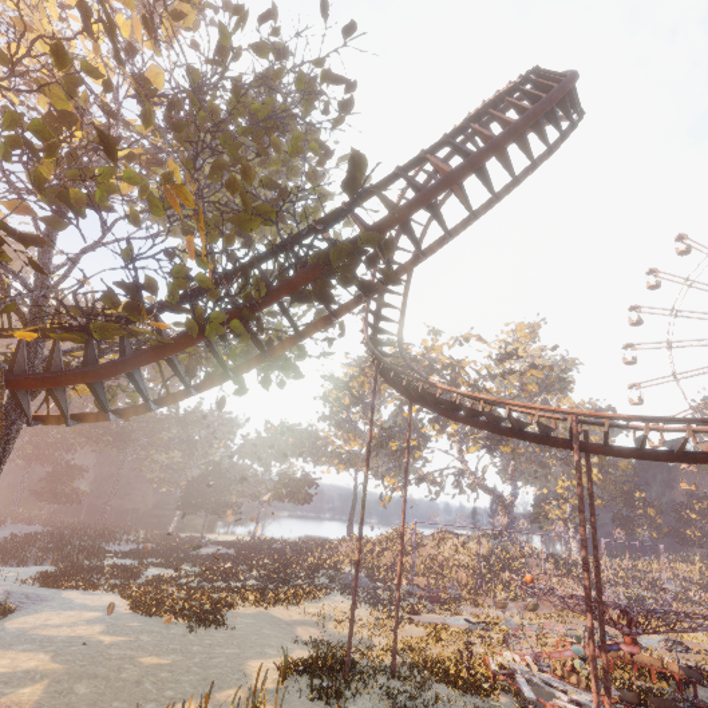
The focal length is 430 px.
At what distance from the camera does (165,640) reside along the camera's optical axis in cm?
1787

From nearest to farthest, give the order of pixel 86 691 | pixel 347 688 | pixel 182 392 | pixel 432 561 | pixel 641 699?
pixel 182 392, pixel 86 691, pixel 347 688, pixel 641 699, pixel 432 561

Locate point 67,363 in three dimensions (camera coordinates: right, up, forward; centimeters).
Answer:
(-936, -27, 1466)

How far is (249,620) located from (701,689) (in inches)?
855

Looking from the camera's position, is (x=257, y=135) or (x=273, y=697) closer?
(x=257, y=135)

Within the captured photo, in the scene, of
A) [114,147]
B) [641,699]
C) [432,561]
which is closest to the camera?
[114,147]

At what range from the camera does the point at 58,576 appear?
89.9 ft

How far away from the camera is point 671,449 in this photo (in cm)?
1200

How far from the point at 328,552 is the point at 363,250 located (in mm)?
52343

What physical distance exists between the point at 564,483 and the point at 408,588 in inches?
1678

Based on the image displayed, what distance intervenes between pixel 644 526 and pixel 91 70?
8843 cm

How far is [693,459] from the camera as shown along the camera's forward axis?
11.5 m

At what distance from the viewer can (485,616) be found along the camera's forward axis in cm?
2984

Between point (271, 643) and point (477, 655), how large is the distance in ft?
34.4

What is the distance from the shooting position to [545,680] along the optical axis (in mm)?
16846

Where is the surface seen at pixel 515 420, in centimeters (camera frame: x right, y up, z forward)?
(541, -219, 1398)

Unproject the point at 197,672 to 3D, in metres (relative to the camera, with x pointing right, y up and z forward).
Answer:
(-5.26, -10.79, 15.17)

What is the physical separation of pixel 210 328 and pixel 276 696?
436 inches

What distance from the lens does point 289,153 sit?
31.9 ft

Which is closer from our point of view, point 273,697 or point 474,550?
point 273,697

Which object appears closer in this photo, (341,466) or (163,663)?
(163,663)

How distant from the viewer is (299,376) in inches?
737

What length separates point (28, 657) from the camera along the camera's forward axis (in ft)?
49.4
